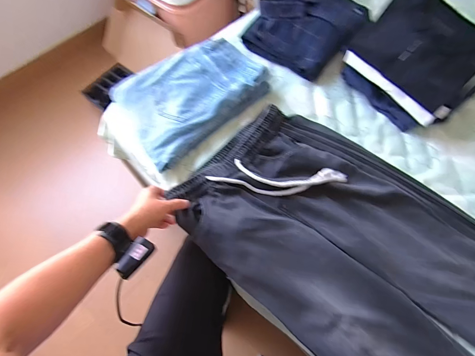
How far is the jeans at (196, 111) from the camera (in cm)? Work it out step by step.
Endpoints: (143, 149), (266, 67)
Real size ~ 37.6 cm
Size in the image = sqrt((266 - 143)**2 + (149 - 67)**2) = 148 px
Focal length ~ 260 px
Distance from the camera = focal length * real size / size in the image = 260 * 37.6 / 148 = 66.1 cm
